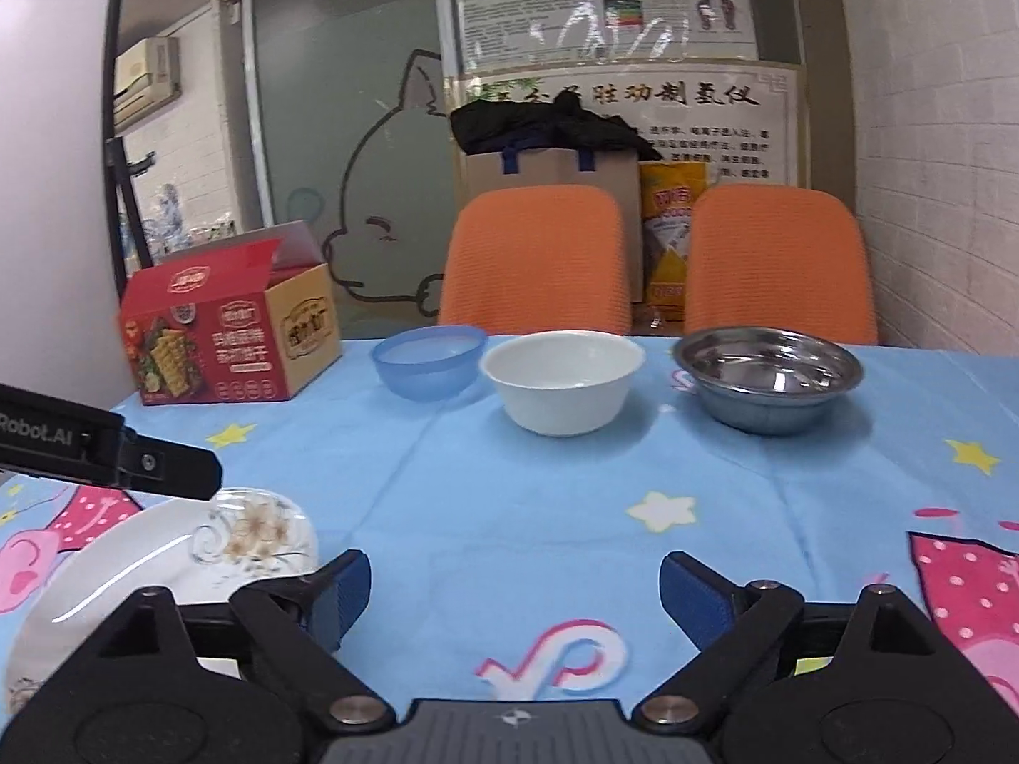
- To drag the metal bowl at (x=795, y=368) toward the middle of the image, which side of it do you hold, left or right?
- left
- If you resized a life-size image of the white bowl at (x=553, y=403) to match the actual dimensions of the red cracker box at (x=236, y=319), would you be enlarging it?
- yes
